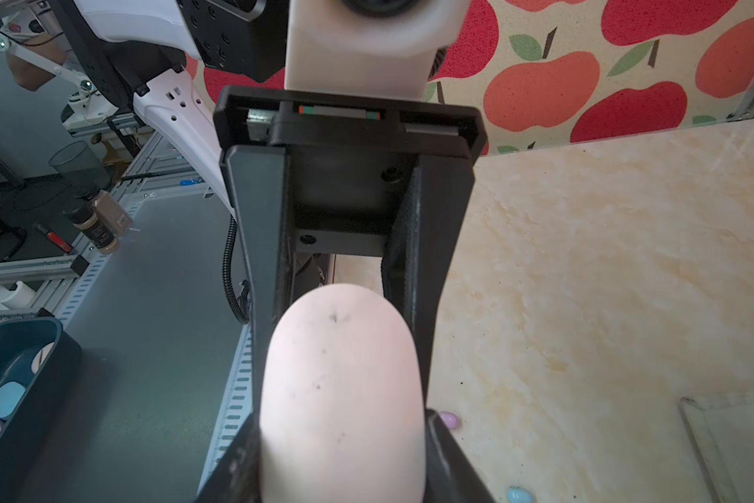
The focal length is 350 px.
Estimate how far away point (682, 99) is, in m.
0.626
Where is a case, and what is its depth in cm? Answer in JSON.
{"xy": [341, 408], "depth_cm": 7.6}
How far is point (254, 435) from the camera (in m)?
0.085
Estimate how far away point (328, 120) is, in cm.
12.3
